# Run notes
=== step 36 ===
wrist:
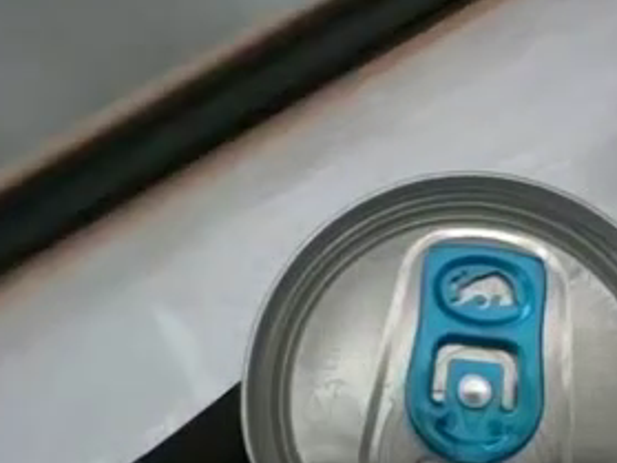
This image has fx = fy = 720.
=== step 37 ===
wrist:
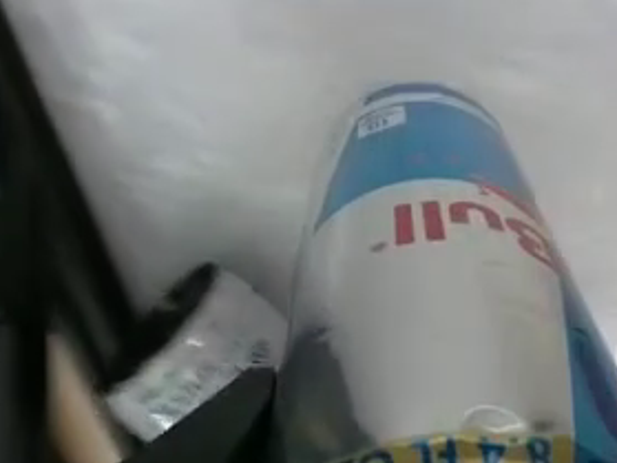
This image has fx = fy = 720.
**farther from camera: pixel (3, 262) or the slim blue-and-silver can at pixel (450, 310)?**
pixel (3, 262)

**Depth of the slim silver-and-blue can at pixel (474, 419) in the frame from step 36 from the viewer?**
about 8.1 centimeters

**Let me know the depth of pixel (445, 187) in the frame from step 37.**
about 12.1 centimeters

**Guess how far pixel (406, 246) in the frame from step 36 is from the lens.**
about 9.0 centimeters

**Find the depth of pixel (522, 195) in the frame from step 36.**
about 9.0 centimeters

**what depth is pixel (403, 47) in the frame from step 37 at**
about 21.3 centimeters

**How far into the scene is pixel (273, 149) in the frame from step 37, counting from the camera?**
about 23.0 centimeters

